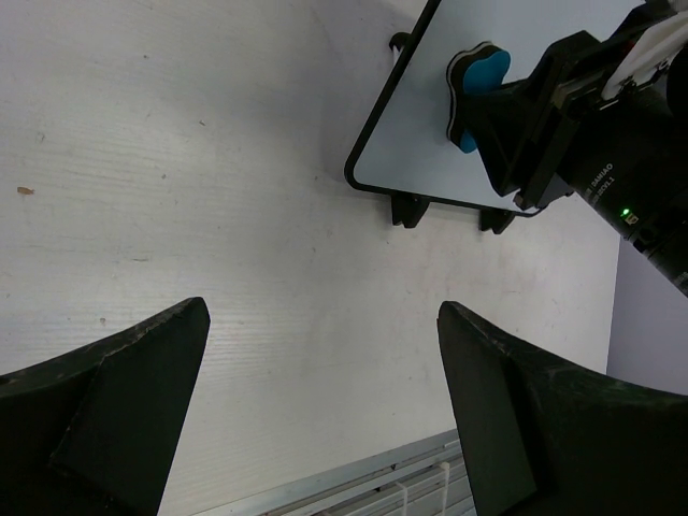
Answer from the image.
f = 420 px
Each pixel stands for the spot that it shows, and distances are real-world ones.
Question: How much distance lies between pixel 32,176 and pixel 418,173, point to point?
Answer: 10.3 inches

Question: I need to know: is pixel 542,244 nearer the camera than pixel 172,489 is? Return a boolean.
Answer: false

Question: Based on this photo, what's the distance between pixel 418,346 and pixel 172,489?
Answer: 9.8 inches

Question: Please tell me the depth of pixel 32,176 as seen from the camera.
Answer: 8.6 inches

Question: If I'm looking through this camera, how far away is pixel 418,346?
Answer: 16.7 inches

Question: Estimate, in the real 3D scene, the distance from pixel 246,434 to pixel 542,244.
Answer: 18.0 inches

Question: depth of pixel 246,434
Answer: 12.2 inches

